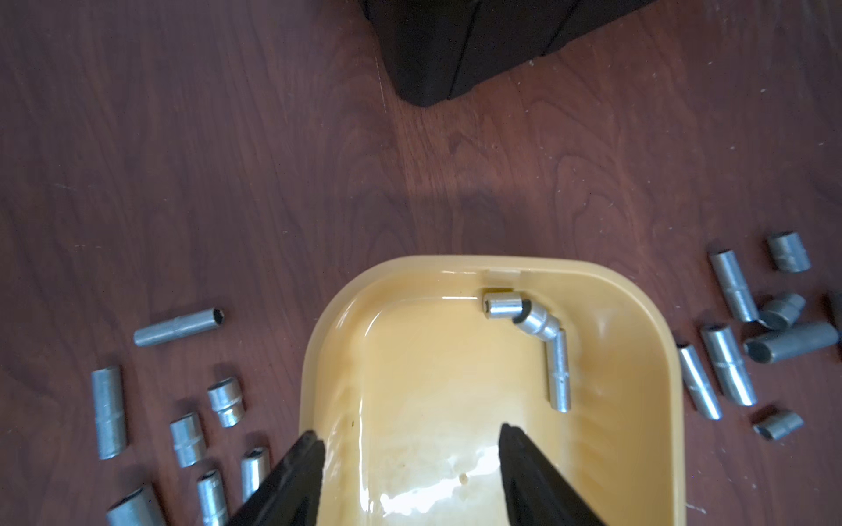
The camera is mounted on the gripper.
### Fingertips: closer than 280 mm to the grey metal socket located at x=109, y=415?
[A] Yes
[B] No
[A]

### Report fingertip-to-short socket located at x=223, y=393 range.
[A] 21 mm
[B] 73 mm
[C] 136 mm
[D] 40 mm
[C]

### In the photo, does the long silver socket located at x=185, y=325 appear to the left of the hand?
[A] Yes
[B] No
[A]

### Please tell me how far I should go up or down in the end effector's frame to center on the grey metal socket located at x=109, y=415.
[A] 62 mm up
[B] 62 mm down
[B]

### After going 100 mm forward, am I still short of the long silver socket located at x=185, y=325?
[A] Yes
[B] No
[B]

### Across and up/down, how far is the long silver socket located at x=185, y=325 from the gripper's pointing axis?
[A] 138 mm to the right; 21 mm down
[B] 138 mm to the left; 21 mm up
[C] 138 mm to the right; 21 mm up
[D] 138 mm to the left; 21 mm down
[D]

